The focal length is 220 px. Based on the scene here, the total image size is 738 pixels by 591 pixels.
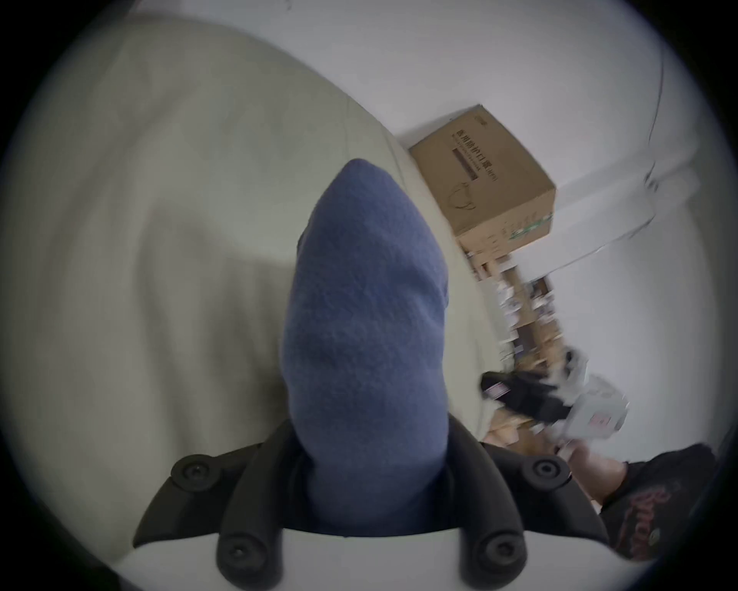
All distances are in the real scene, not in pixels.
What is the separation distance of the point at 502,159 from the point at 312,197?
35.93 inches

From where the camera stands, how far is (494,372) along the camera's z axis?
0.246m

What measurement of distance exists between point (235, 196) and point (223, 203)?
0.051 ft

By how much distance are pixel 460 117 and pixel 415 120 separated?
25.0 centimetres

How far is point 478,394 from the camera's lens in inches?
16.18

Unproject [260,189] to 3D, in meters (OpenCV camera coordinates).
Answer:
(-0.100, -0.099, 0.170)

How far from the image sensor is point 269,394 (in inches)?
4.77

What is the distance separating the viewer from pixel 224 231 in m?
0.133

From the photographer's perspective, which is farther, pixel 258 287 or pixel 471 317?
pixel 471 317

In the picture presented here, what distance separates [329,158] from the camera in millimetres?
290

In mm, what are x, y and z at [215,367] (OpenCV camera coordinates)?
(-89, 41, 103)

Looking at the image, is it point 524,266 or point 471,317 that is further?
point 524,266

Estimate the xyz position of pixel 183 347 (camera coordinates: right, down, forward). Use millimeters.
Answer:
(-105, 28, 92)

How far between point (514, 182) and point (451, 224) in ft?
1.077

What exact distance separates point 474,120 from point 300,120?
98.7cm

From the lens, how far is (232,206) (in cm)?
14.3

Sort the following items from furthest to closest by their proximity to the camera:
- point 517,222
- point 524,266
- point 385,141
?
point 524,266 → point 517,222 → point 385,141

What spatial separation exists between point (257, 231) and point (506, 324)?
92.7 cm

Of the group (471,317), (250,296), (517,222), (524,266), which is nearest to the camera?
(250,296)

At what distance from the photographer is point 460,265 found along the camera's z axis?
2.242ft

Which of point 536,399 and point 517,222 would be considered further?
point 517,222

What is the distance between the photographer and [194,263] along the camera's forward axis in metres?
0.110

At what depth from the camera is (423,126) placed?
0.862 m
